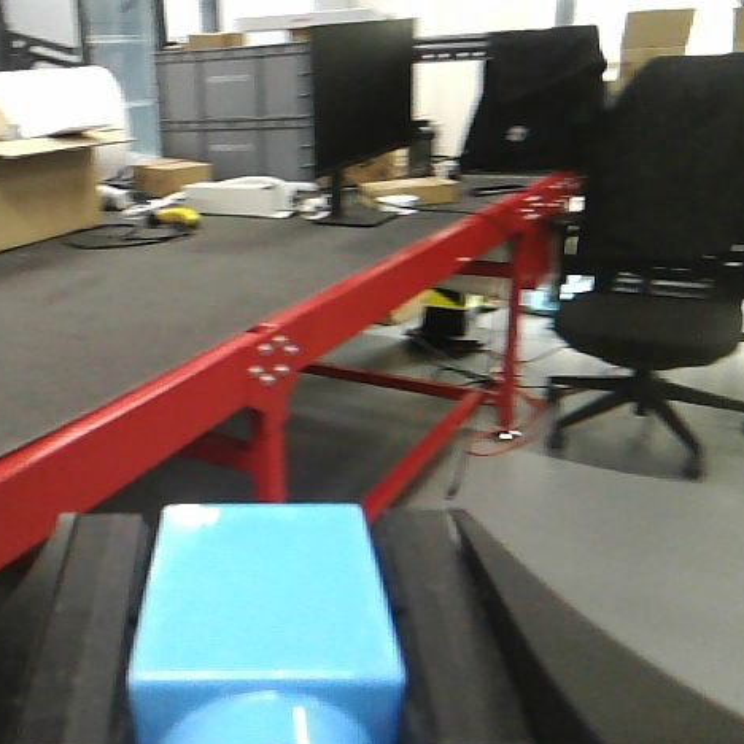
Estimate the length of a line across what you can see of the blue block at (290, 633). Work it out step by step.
Real size ≈ 3.0 cm
Opposite edges: (135, 633), (396, 633)
Apparent size = 396 − 135 = 261 px
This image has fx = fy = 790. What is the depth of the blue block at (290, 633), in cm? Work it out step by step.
Distance from the camera = focal length × real size ÷ apparent size = 790 × 3.0 ÷ 261 = 9.1 cm
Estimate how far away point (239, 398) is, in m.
1.13
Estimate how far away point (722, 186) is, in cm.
211.6
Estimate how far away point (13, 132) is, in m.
2.07
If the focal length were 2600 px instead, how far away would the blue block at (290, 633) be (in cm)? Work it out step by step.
Distance from the camera = focal length × real size ÷ apparent size = 2600 × 3.0 ÷ 261 = 29.9 cm
